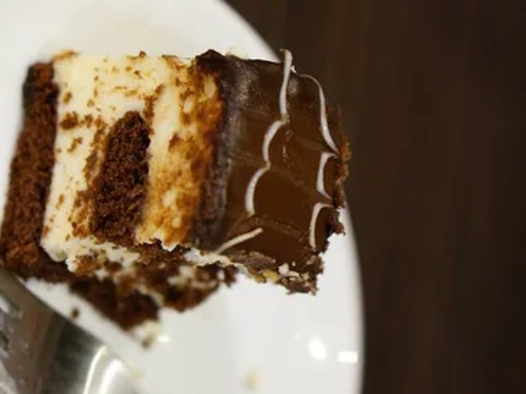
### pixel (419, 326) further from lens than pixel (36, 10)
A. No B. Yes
B. Yes

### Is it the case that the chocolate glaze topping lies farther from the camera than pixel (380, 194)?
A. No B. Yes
A. No

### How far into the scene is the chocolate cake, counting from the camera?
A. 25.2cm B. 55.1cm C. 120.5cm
A. 25.2cm

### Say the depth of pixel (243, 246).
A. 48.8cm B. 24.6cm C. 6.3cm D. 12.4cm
B. 24.6cm

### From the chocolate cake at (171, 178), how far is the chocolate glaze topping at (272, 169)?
2.0cm

